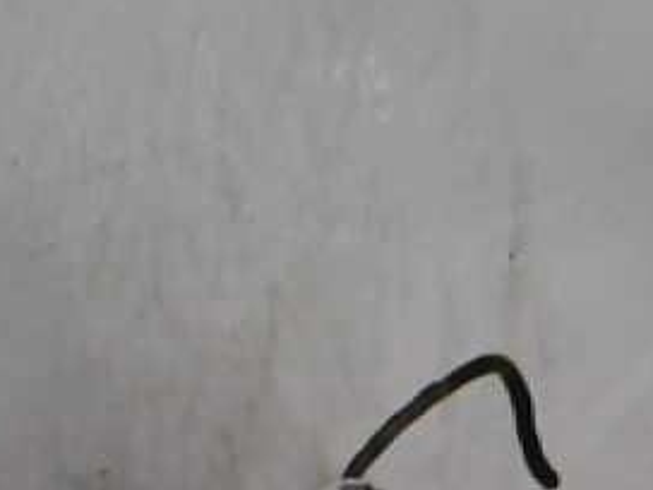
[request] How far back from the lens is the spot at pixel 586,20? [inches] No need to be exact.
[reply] Roughly 8 inches
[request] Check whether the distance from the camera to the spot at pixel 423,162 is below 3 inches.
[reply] Nope
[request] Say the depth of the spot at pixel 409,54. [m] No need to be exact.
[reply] Roughly 0.20 meters
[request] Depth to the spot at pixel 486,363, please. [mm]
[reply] Roughly 191 millimeters
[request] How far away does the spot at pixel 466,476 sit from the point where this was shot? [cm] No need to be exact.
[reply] Roughly 19 centimeters
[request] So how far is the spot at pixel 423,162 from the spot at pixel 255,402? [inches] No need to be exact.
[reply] Roughly 2 inches
